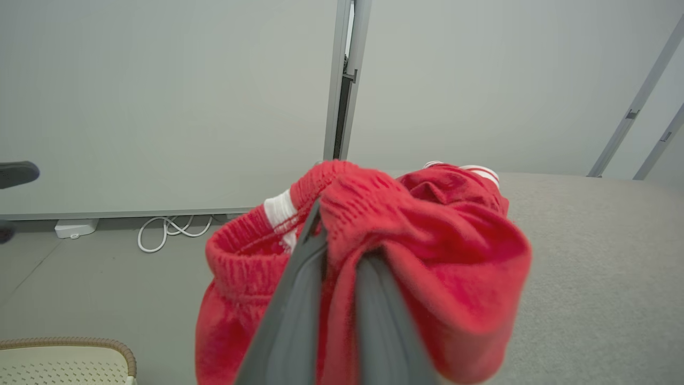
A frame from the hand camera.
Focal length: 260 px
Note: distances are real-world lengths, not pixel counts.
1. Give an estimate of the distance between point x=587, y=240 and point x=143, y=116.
~88.6 cm
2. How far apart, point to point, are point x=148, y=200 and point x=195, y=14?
~50.2 cm
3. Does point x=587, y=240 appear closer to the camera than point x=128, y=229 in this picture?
Yes
